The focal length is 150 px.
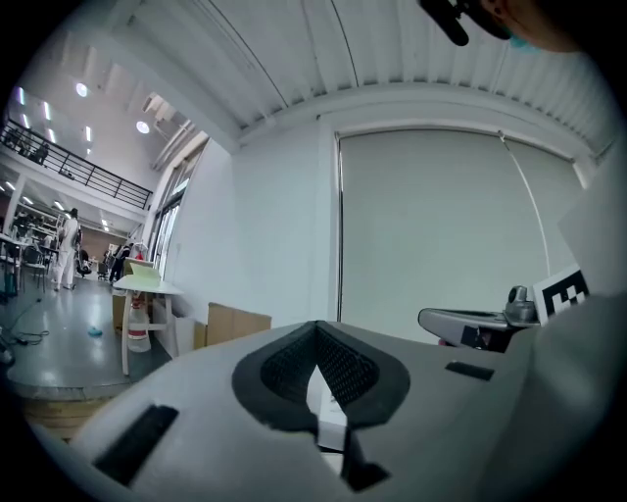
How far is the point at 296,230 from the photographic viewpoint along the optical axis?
91.2 cm

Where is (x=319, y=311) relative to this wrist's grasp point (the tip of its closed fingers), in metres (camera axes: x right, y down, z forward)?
(0.022, 0.269, 0.633)

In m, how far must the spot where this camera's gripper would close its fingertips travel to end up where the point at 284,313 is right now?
0.803

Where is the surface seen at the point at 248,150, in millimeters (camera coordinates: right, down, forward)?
(-724, -1099, 1361)

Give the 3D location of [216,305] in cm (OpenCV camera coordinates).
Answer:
(-75.5, 42.5, 97.4)

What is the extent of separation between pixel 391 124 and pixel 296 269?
4.848 feet

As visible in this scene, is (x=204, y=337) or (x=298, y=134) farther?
(x=298, y=134)

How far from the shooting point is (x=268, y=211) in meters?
1.037

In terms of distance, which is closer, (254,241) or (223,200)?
(254,241)

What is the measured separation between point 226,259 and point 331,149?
1.205m

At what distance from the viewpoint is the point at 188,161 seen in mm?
3478

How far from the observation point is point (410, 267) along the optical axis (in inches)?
31.99

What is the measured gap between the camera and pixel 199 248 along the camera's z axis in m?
1.314

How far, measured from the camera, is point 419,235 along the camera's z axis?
2.705 ft

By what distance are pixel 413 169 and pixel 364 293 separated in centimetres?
98.7

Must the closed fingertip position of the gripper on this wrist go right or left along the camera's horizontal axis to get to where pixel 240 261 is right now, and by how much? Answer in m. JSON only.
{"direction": "left", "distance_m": 0.564}

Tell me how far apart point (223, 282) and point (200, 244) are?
0.620m

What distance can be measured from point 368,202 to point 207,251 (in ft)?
4.880

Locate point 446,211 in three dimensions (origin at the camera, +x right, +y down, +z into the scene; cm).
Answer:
(88.7, -26.2, 77.9)

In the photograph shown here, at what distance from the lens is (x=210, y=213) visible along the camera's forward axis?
136.2cm

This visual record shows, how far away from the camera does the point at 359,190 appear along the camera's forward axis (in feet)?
3.383

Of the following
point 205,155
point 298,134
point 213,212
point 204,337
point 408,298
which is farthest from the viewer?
point 205,155

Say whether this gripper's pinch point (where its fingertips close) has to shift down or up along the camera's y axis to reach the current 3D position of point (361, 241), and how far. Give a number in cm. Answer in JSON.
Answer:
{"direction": "up", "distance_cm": 11.1}

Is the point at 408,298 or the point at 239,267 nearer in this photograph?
the point at 408,298

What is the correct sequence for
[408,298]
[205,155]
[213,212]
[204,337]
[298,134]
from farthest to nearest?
[205,155] → [213,212] → [298,134] → [204,337] → [408,298]

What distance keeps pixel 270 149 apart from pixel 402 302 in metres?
1.647

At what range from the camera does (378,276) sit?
2.866 ft
